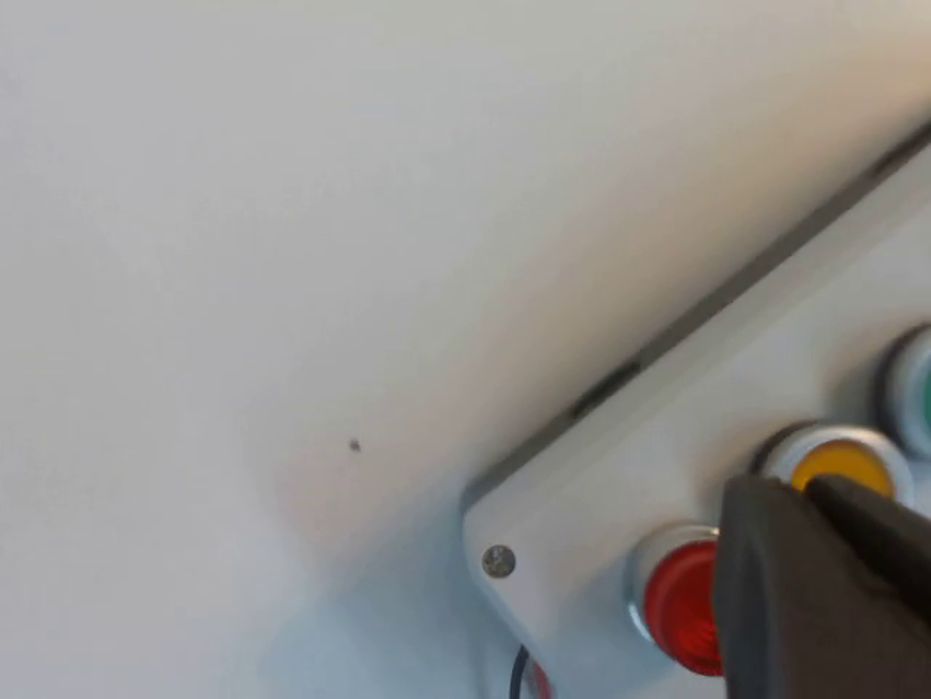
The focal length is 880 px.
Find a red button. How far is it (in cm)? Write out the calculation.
Pixel: (677, 600)
Edges: (678, 547), (684, 665)
Size in the image = sqrt((684 - 678)**2 + (665 - 547)**2) = 118 px
Actual size ~ 2.4 cm
Depth = focal length * actual size / size in the image = 880 * 2.4 / 118 = 17.9 cm
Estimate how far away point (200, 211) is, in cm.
25.7
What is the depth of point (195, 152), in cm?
25.5
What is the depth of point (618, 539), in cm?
19.7
